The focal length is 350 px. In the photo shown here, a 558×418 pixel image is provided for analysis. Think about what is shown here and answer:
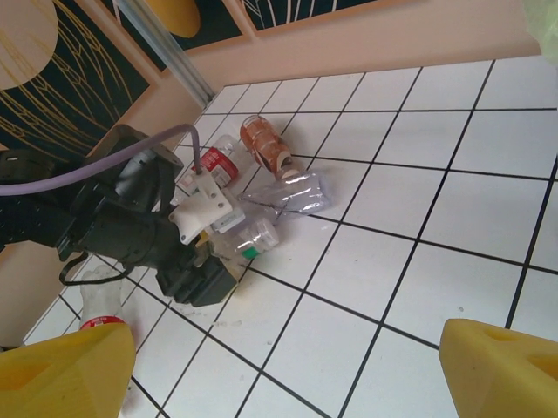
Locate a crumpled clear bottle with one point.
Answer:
(292, 192)

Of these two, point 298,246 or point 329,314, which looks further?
point 298,246

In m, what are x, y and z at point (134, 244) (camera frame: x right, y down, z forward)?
(-0.137, 0.030, 0.328)

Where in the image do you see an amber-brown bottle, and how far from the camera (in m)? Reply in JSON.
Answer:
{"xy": [266, 144], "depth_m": 0.532}

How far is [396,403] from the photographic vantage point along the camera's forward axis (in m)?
0.297

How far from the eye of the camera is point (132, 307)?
21.43 inches

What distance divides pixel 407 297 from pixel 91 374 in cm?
32.4

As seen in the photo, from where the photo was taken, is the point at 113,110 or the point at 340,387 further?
the point at 113,110

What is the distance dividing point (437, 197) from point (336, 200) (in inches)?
4.95

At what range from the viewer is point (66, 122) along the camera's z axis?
0.707 m

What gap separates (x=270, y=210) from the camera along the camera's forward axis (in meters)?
0.518

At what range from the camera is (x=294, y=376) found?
35.5 cm

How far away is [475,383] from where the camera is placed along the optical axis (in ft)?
0.253

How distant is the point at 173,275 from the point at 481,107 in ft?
1.409

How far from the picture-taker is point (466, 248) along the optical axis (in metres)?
0.343

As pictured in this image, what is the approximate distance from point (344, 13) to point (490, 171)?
34.0 centimetres

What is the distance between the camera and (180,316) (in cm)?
48.4

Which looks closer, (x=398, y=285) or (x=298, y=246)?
(x=398, y=285)

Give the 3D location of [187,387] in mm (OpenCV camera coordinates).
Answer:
(-110, 210, 410)
